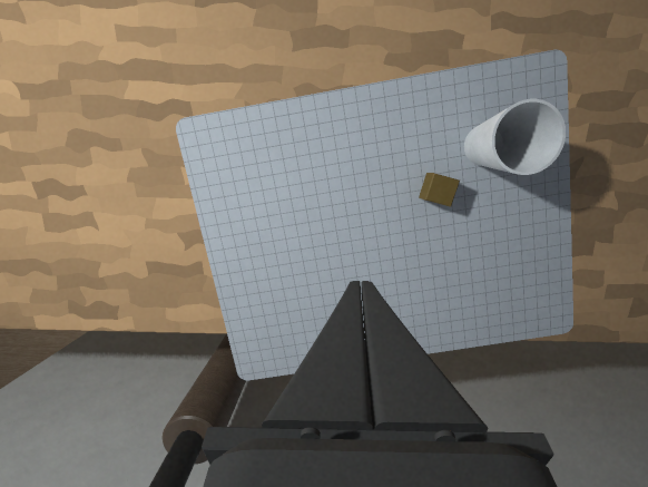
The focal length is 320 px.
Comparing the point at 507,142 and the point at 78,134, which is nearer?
the point at 507,142

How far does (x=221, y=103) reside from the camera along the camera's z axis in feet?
1.402

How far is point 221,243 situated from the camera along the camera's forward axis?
0.470 m

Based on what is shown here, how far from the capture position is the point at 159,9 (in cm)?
40.5

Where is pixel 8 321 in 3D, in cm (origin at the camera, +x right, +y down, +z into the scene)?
(-48.0, 11.8, 50.9)

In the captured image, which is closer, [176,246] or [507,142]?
[507,142]

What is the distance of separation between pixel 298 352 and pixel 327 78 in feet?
1.296

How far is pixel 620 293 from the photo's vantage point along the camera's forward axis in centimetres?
46.8

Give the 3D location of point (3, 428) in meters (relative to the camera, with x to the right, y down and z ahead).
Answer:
(-0.655, 0.378, 0.691)

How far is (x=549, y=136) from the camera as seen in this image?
1.127 feet

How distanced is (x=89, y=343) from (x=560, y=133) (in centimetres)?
124.8

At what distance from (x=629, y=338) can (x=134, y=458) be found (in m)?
0.865

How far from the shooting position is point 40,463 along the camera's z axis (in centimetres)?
61.3

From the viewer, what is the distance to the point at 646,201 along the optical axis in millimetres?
437

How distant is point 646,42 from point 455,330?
44.8cm

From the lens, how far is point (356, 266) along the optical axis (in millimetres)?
471
